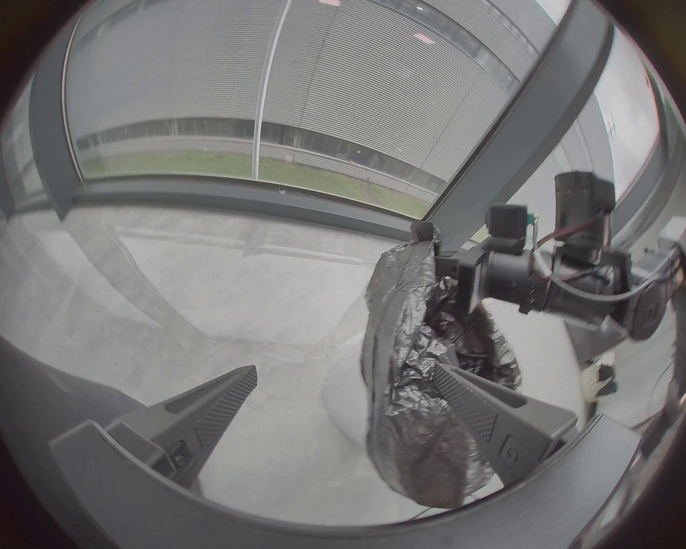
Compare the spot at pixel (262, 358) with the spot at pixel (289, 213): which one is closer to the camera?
The spot at pixel (262, 358).
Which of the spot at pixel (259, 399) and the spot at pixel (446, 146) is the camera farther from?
The spot at pixel (446, 146).
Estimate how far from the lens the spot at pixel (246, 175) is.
44.8 cm.
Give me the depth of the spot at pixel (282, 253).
43.2 cm.
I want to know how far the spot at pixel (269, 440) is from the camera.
23.0 cm.
